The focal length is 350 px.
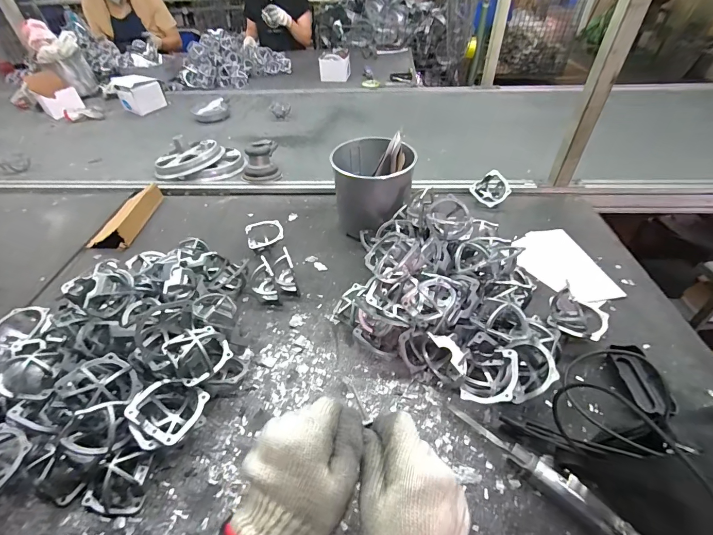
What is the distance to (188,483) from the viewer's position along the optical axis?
0.45 metres

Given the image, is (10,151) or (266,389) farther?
(10,151)

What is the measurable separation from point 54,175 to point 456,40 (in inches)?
91.33

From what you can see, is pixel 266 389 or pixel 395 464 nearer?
pixel 395 464

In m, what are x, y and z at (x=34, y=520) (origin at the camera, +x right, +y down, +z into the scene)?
(-0.394, 0.309, 0.424)

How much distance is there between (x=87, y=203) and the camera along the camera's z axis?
3.071 feet

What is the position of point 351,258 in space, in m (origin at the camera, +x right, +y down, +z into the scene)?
(-0.012, -0.019, 0.771)

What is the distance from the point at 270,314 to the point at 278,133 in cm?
94.5

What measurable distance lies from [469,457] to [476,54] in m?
2.31

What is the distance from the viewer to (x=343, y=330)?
24.70 inches

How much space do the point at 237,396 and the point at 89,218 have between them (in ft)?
2.25

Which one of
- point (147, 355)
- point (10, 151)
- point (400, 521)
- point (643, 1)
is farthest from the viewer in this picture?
point (10, 151)

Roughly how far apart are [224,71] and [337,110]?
0.73 meters

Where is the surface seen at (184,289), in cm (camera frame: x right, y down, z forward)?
(-30.9, 4.0, 62.1)

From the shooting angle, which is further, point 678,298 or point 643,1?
point 678,298

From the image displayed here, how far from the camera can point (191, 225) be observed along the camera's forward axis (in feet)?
2.89

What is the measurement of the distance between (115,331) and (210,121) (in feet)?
3.77

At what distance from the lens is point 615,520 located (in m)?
0.39

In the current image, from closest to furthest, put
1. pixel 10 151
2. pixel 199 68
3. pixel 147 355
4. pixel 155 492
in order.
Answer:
pixel 155 492
pixel 147 355
pixel 10 151
pixel 199 68

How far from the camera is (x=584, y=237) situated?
798 millimetres

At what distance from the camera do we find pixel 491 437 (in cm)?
46.9

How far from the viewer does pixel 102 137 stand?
49.48 inches

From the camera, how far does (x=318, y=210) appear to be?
2.998 feet
